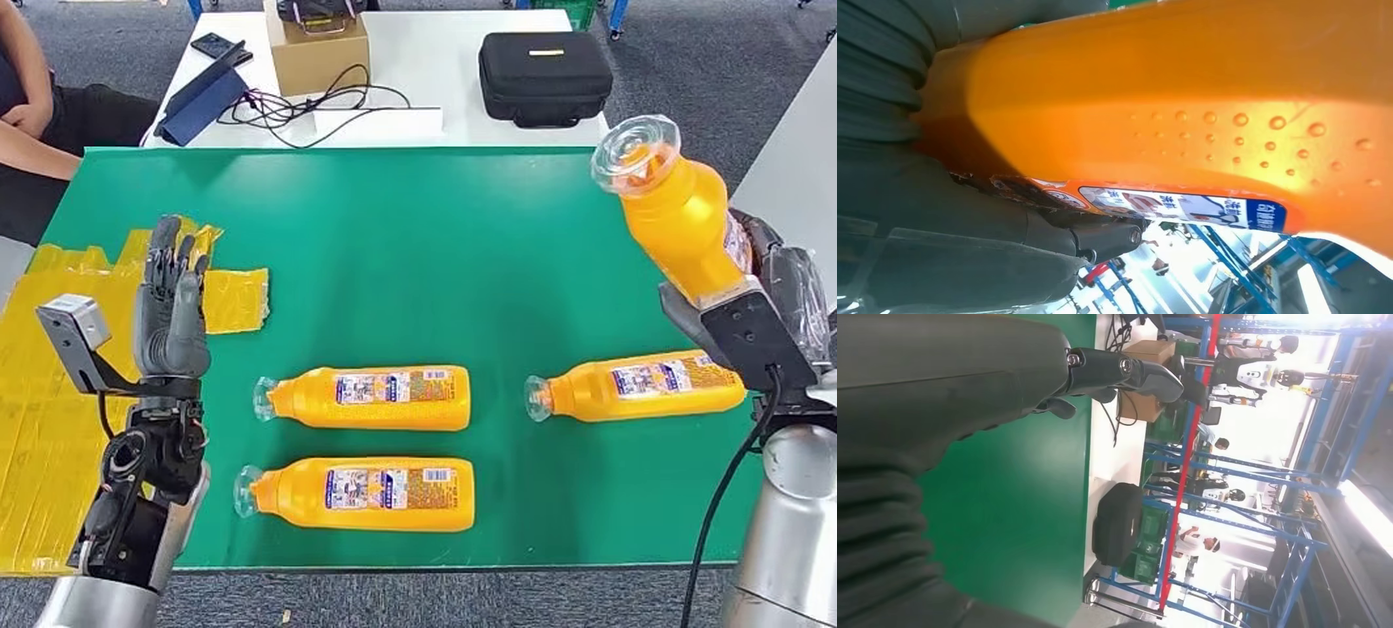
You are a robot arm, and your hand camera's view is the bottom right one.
Compute the depth of the surface at [1173, 363] in camera coordinates. Answer in mm. Roughly is fine. Reply in plain English.
=> Depth: 949 mm.
